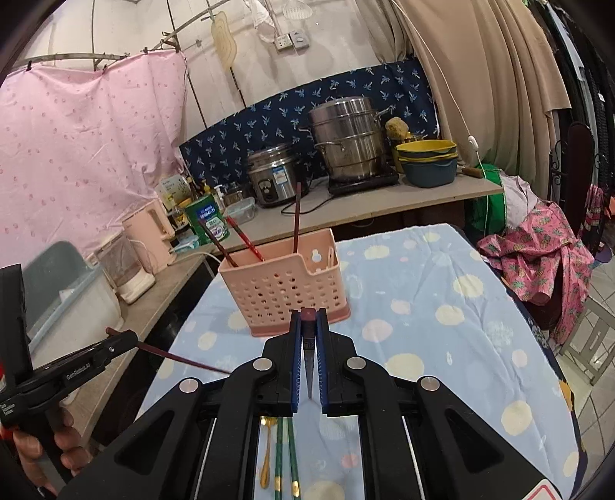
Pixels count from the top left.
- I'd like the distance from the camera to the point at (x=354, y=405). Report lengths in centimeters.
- 6.0 centimeters
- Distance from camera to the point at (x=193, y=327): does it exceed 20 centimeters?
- yes
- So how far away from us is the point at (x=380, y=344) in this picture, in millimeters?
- 324 millimeters
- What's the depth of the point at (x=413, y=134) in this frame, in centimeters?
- 92.7 centimeters
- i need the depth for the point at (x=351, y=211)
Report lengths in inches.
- 29.3 inches
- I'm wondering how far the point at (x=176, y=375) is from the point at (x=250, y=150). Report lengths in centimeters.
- 116.1 centimeters
